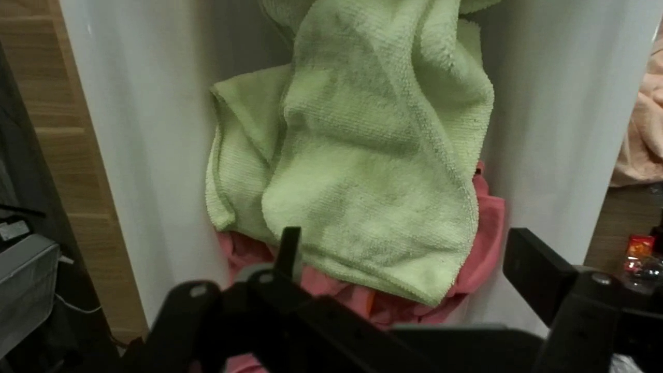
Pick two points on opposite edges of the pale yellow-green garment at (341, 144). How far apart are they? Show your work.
Real size ≈ 19.4 cm
Endpoints: (213, 135), (480, 154)
Size in pixels = sqrt((480 - 213)^2 + (154 - 135)^2) = 268 px
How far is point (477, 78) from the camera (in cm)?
21.5
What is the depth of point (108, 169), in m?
0.23
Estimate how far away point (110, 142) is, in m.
0.22
